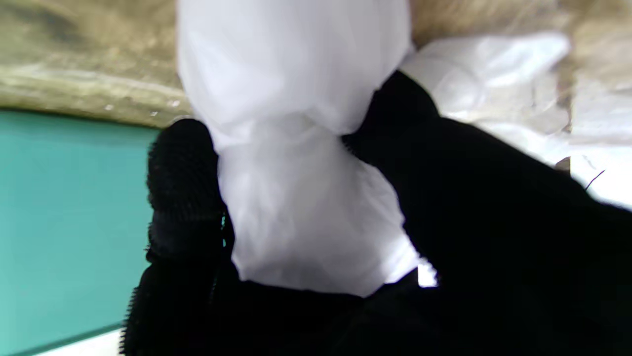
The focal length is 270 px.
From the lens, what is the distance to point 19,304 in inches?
6.12

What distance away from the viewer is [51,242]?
0.550 ft

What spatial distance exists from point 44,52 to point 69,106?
0.275 feet

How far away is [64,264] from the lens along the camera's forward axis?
0.17 metres

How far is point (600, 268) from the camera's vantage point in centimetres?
4.6

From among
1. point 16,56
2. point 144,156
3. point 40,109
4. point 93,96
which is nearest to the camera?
point 16,56

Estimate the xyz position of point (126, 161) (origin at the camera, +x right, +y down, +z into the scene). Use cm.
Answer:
(-13.3, -1.1, 19.9)

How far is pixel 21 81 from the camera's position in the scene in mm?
114

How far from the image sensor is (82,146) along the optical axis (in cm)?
18.0

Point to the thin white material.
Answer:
(296, 198)

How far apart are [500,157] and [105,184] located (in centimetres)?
22.6

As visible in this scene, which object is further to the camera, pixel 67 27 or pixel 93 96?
pixel 93 96

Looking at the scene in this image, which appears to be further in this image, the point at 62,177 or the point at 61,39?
the point at 62,177

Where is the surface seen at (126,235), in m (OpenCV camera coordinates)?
(-0.132, 0.043, 0.197)

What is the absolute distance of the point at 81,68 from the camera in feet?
0.34

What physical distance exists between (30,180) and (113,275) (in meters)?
0.08

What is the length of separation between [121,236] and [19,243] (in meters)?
0.05

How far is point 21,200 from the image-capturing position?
0.16m
